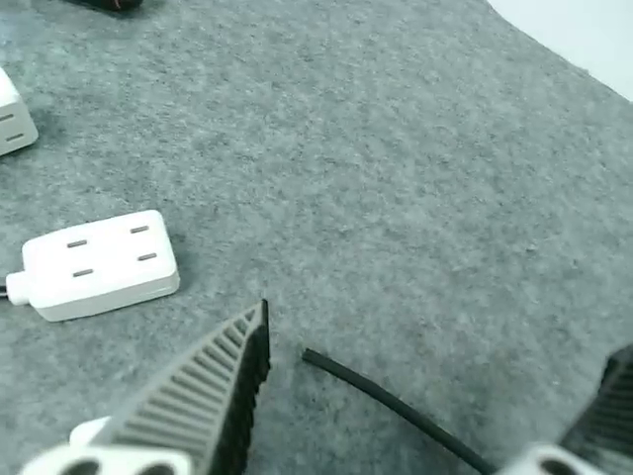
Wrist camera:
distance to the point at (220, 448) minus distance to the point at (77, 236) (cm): -8.4
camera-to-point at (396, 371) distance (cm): 19.4
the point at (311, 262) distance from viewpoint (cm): 20.8
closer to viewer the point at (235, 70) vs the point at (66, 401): point at (66, 401)
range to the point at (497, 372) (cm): 20.8
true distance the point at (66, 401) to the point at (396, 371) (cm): 12.7
